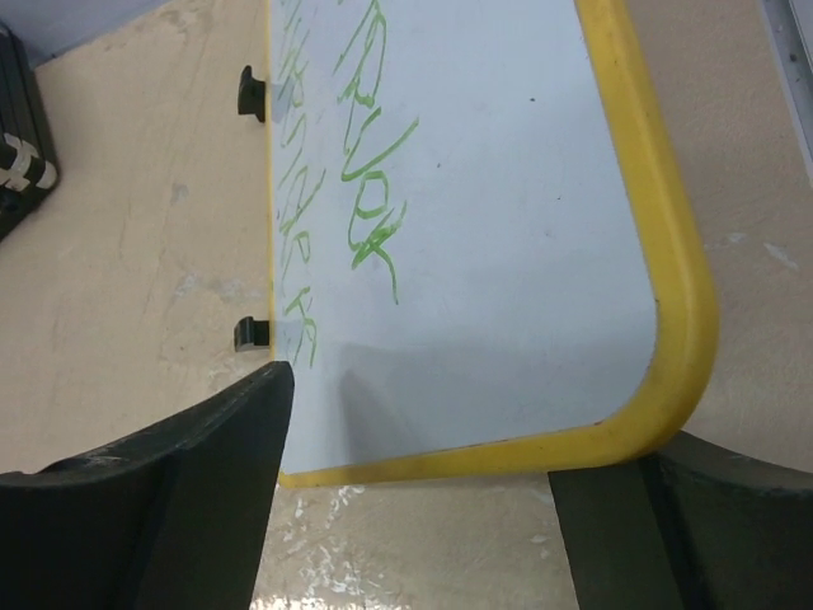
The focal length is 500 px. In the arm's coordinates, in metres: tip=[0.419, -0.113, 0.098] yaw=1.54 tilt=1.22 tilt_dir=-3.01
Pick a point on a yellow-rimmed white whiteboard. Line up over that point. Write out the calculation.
Yellow-rimmed white whiteboard: at (492, 292)
Spot straight below the gripper: (411, 372)
Gap right in the image ≈ 0.036 m
Gap up in the image ≈ 0.005 m
Image right, in the arm's axes = (cos(yaw), sin(yaw)) = (cos(1.54), sin(1.54)) = (0.031, 1.000)
Image up, in the arm's axes = (-sin(yaw), cos(yaw)) = (-1.000, 0.031)
Move = gap right × image right + gap up × image up = 0.036 × (0.031, 1.000) + 0.005 × (-1.000, 0.031) = (-0.004, 0.036) m
Target = tip + move = (0.419, -0.113) + (-0.004, 0.036) = (0.415, -0.077) m
Distance to move = √((-0.004)² + 0.036²) = 0.036 m
Lined up already (within 0.02 m)? 0.036 ≥ 0.02, so no
